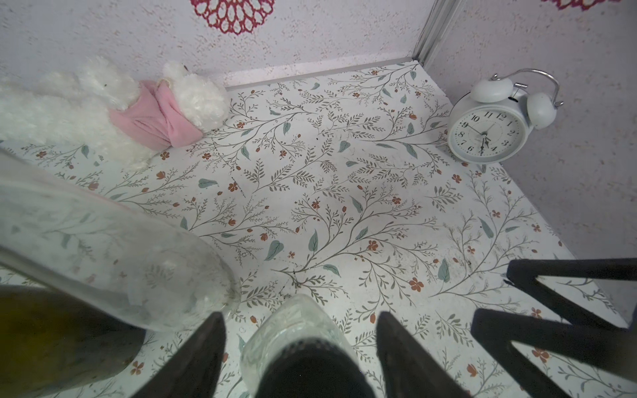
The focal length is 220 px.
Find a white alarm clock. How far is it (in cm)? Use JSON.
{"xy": [494, 116], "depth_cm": 34.5}
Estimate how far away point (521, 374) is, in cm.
9.8
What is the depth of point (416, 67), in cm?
54.9
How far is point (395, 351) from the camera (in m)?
0.08
